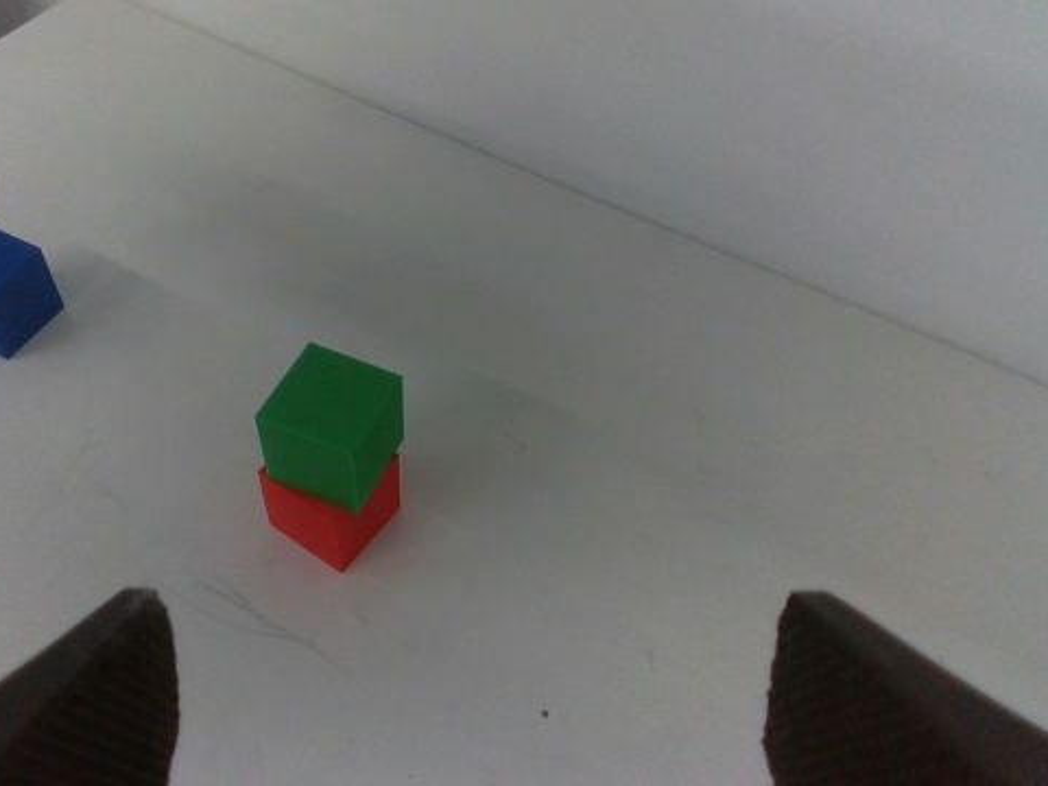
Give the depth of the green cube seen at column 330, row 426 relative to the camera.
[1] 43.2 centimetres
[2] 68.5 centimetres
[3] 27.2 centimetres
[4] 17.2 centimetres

[1] 43.2 centimetres

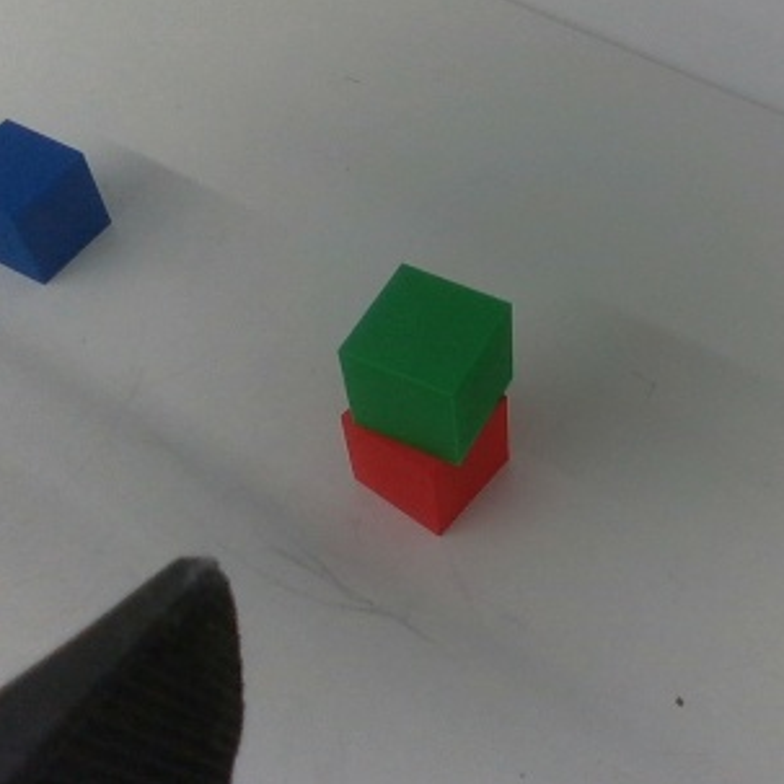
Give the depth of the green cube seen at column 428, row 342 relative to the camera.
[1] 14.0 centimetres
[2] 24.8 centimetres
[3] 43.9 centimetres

[3] 43.9 centimetres

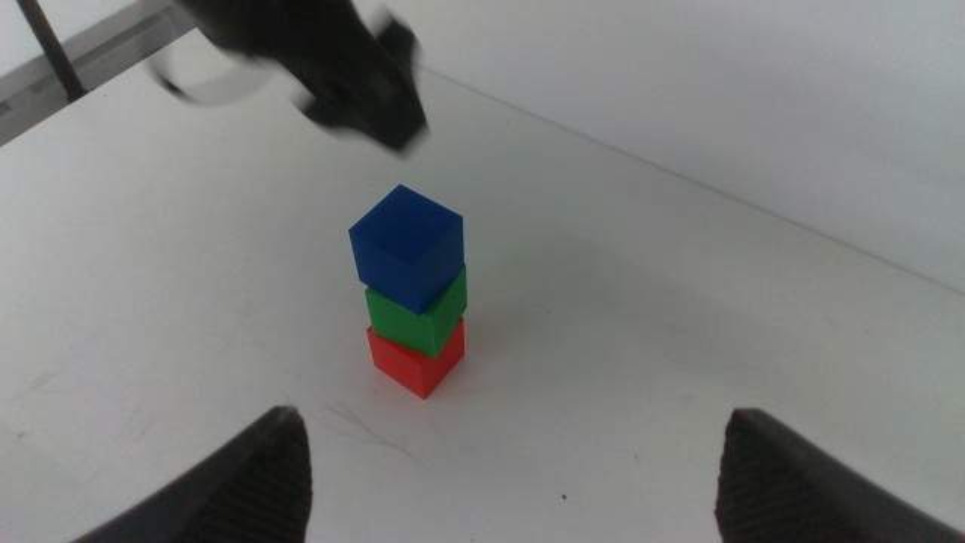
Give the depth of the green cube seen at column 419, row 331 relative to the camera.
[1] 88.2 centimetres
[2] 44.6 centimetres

[2] 44.6 centimetres

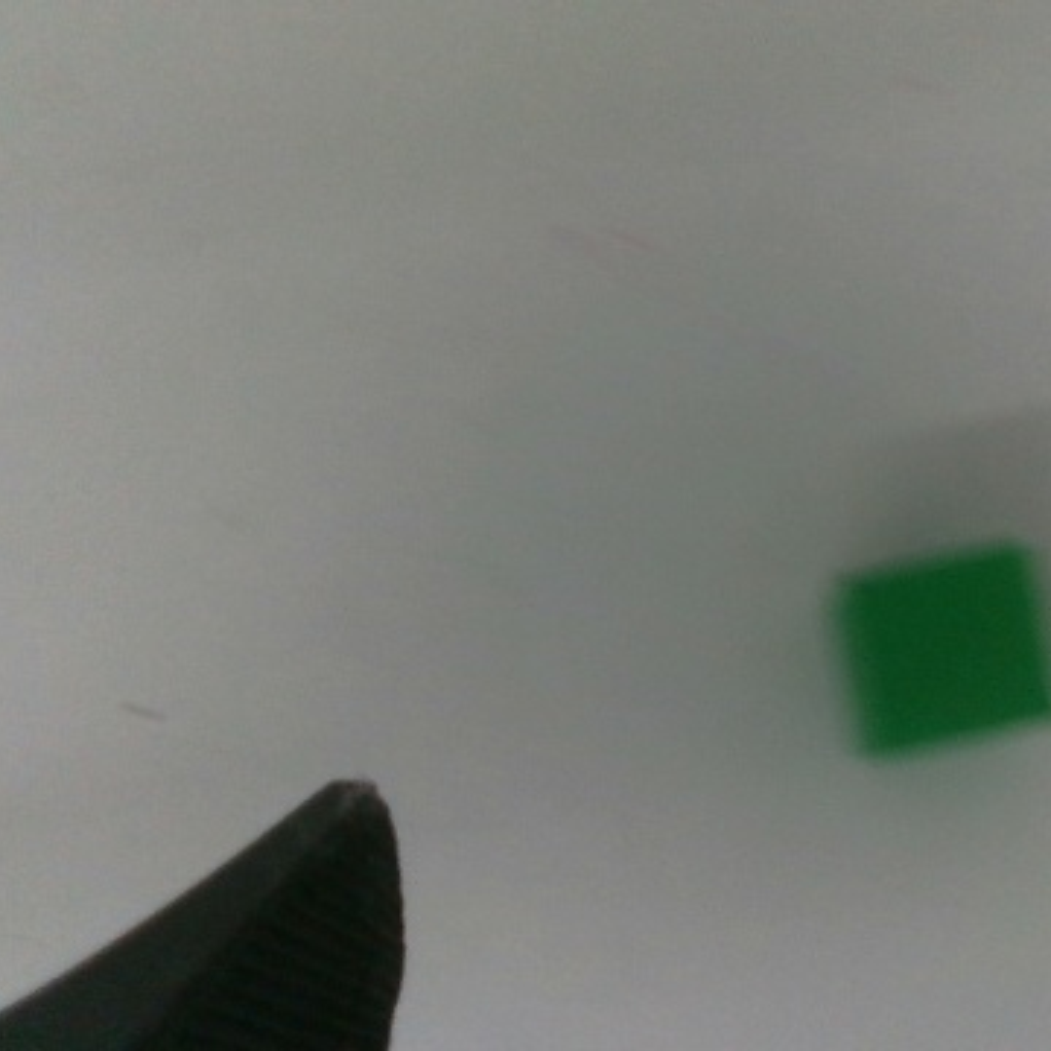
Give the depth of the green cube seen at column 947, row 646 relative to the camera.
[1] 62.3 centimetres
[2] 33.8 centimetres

[2] 33.8 centimetres

